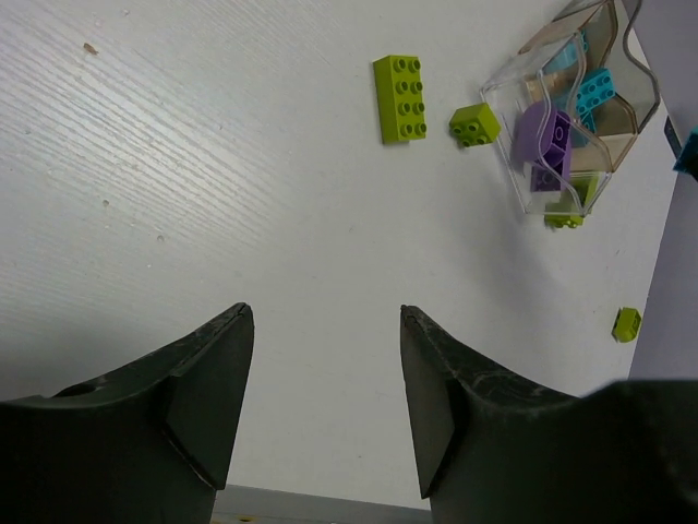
camera frame: the location of the small green lego at pixel <473, 124> relative to the long lime green lego at pixel <398, 79>, as left/right, up/down, forward/back distances?
A. left 73 millimetres; down 19 millimetres; forward 48 millimetres
B. right 73 millimetres; down 19 millimetres; forward 48 millimetres
B.
The long lime green lego at pixel <398, 79> narrower than 22 millimetres?
A. Yes
B. No
B.
Does the small green lego at pixel <473, 124> come in narrower than 90 millimetres?
A. Yes
B. No
A.
